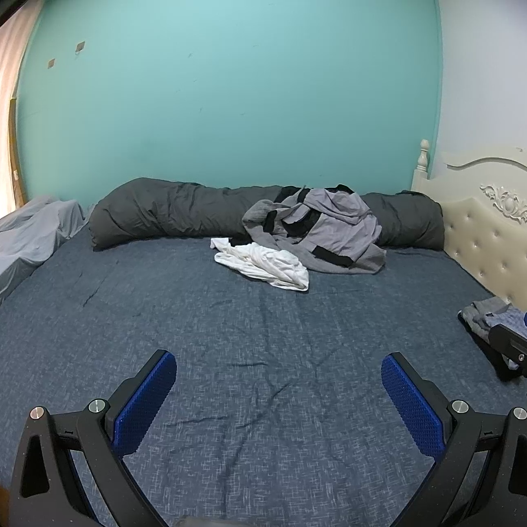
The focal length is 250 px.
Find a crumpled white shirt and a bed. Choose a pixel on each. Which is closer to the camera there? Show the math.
Crumpled white shirt: at (269, 265), depth ≈ 81.4 cm
Bed: at (261, 334), depth ≈ 62.8 cm
Comparison: 62.8 < 81.4
Closer: bed
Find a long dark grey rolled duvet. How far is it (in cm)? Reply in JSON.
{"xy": [180, 212], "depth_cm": 99.6}
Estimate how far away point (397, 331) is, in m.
0.665
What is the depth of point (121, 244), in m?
0.948
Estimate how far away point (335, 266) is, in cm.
93.7
